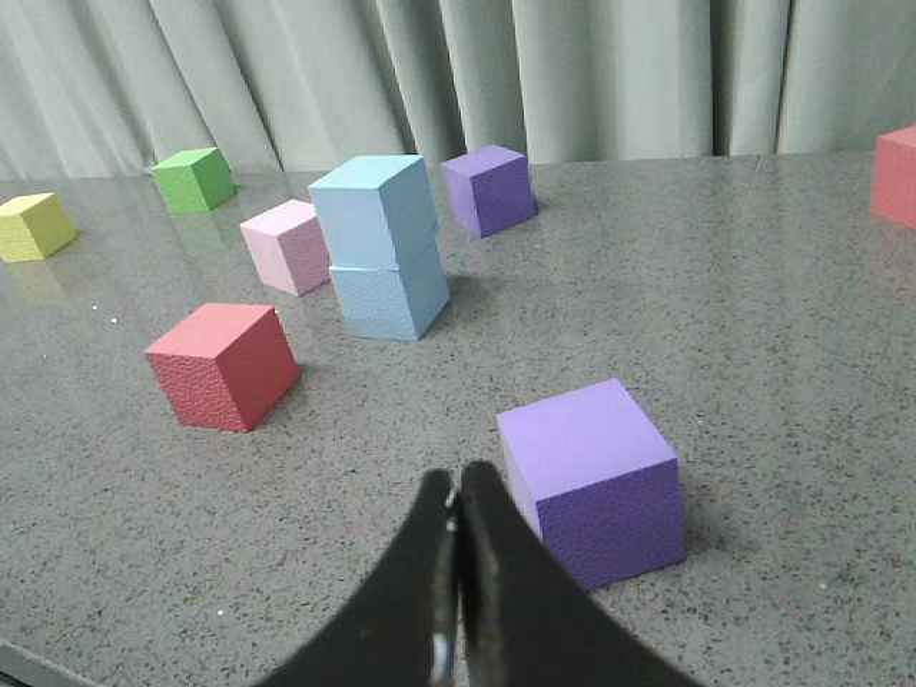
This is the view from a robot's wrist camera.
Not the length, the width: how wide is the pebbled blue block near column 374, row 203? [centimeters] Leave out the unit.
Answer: 8.2
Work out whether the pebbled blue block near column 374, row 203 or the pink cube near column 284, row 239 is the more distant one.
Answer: pink cube
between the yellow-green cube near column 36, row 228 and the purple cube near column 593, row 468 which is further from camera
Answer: yellow-green cube
